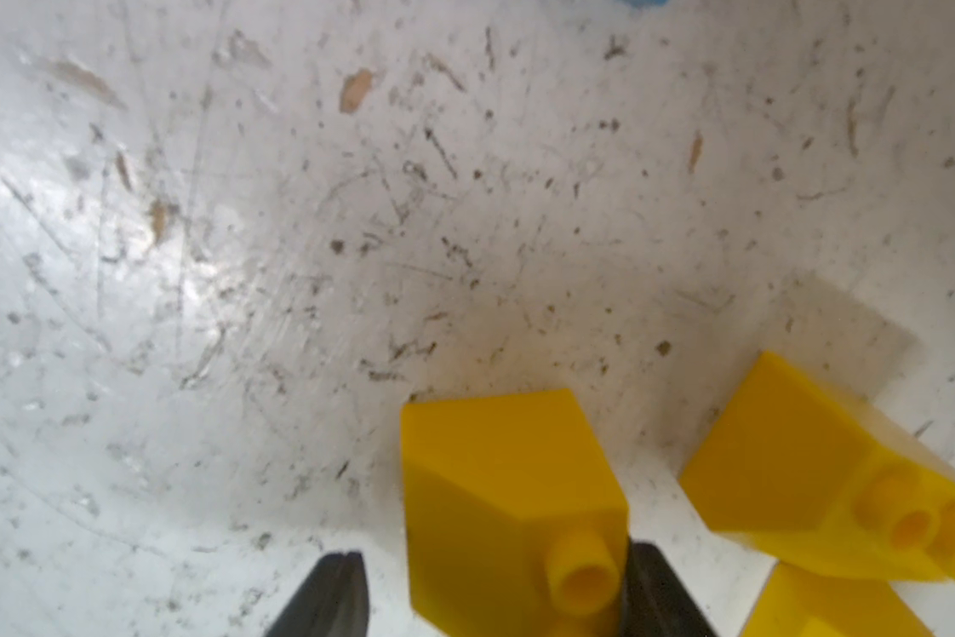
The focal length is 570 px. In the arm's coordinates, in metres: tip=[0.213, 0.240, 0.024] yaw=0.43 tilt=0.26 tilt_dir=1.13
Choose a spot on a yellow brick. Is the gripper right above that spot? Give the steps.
Yellow brick: pixel (497, 513)
Going straight down, the gripper lands at: (481, 588)
Gap right in the image ≈ 0.000 m
Gap up in the image ≈ 0.024 m
Image right, in the arm's axes = (cos(yaw), sin(yaw)) = (cos(0.43), sin(0.43)) = (0.909, 0.417)
Image up, in the arm's axes = (-sin(yaw), cos(yaw)) = (-0.417, 0.909)
Move = gap right · image right + gap up · image up = 0.000 · (0.909, 0.417) + 0.024 · (-0.417, 0.909) = (-0.010, 0.022) m
Target = tip + move = (0.213, 0.240) + (-0.010, 0.022) = (0.203, 0.262) m
Length of the move = √((-0.010)² + 0.022²) = 0.024 m
Lined up (within 0.02 m)? 0.024 ≥ 0.02, so no
